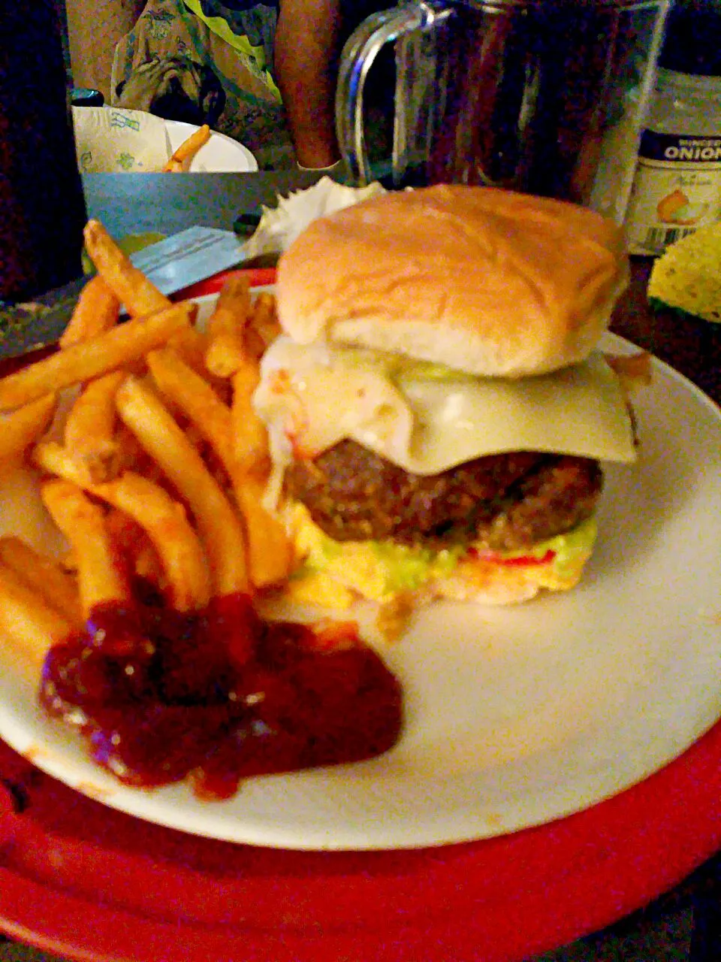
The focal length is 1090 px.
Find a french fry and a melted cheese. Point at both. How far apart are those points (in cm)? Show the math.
French fry: pixel (221, 442), depth ≈ 32.2 cm
Melted cheese: pixel (435, 409), depth ≈ 30.3 cm
Offset across the image ≈ 6.2 cm
Depth offset = 32.2 - 30.3 = 1.9 cm
Straight-line distance = √(offset across the image² + depth offset²) = √(6.2² + 1.9²) = 6.5 cm
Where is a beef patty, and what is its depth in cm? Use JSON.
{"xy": [447, 498], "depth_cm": 30.5}
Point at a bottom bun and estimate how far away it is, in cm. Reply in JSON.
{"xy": [426, 573], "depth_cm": 31.7}
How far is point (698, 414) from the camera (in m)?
0.367
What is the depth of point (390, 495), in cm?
30.7
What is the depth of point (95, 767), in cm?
25.5
